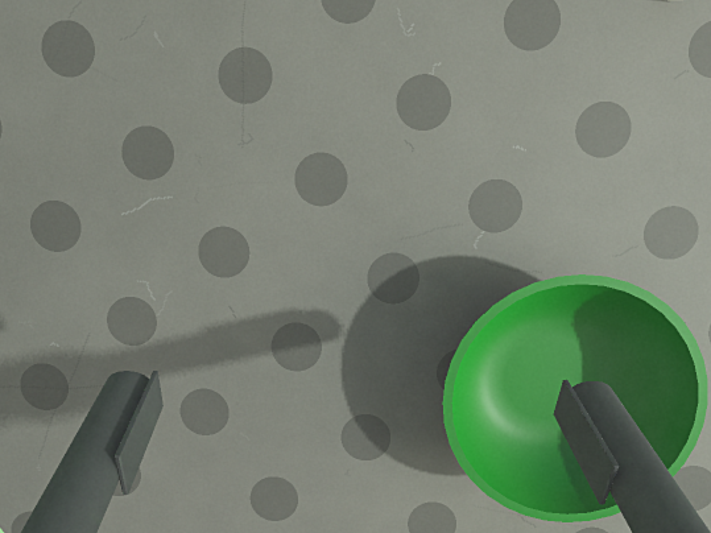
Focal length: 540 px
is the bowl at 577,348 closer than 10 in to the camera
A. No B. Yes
B
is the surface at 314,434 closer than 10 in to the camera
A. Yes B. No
A
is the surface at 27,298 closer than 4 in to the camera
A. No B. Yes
A
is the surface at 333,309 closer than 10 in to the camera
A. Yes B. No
A
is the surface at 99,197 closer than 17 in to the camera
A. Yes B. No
A
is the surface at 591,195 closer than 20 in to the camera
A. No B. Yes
B
